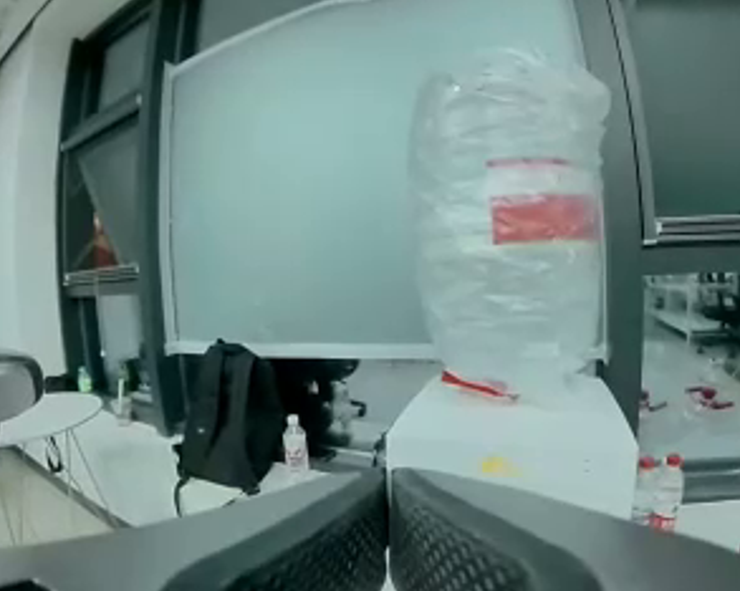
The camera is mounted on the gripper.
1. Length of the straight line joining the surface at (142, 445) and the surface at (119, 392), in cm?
I'd say 51.7 cm.
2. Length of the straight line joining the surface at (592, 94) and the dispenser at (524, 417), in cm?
I'd say 47.3 cm.
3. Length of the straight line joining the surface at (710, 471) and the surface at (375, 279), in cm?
I'd say 134.4 cm.
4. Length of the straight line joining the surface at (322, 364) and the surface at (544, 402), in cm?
I'd say 116.4 cm.
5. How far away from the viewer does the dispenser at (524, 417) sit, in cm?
The camera is 51.1 cm from the dispenser at (524, 417).
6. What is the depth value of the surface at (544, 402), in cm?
The surface at (544, 402) sits about 51.9 cm away.
